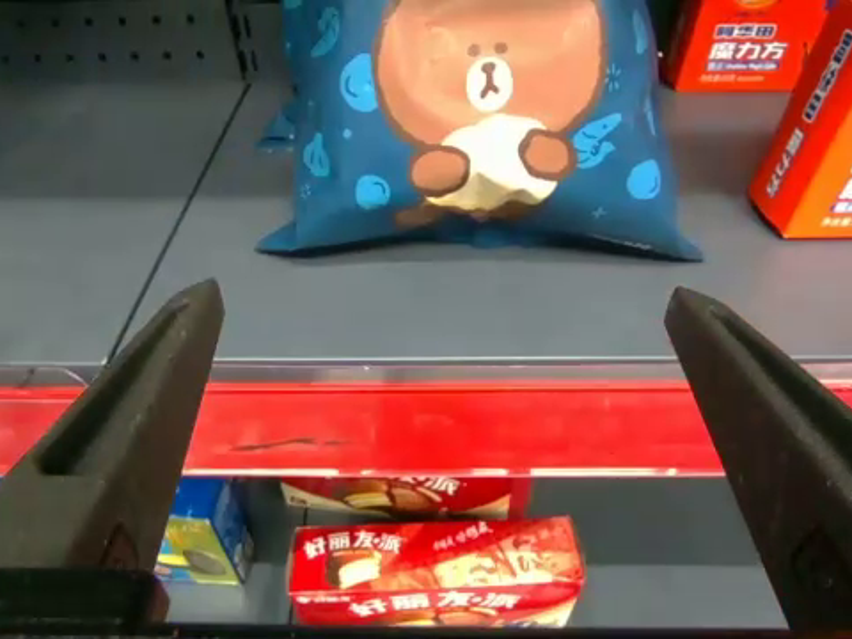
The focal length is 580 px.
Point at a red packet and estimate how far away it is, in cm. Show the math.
Location: (437, 560)
Opposite edges: (291, 571), (583, 571)
Apparent size = 583 - 291 = 292 px
True size ~ 24.1 cm
Distance = focal length * true size / apparent size = 580 * 24.1 / 292 = 47.9 cm
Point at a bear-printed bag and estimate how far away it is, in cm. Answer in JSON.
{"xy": [483, 123], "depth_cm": 22.6}
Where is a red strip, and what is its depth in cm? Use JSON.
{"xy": [446, 426], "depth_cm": 23.3}
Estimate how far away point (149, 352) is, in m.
0.097
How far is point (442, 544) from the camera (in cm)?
49.6
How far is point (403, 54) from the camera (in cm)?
21.8
